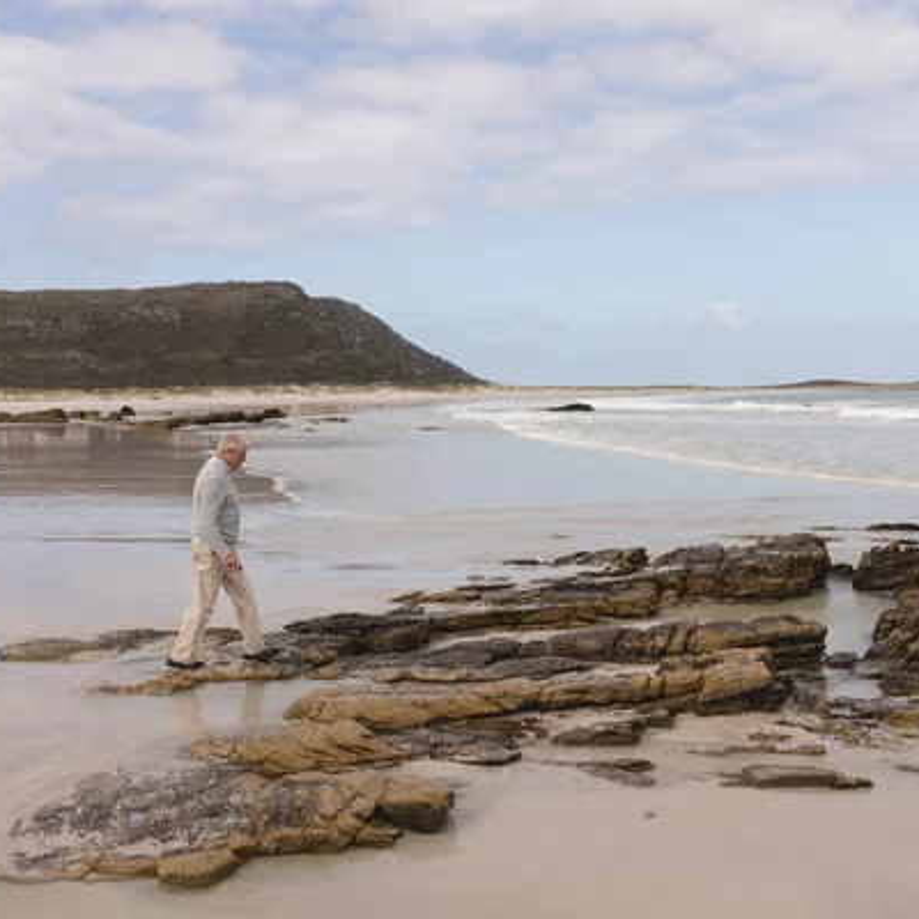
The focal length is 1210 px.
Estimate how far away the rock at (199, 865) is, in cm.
492.6
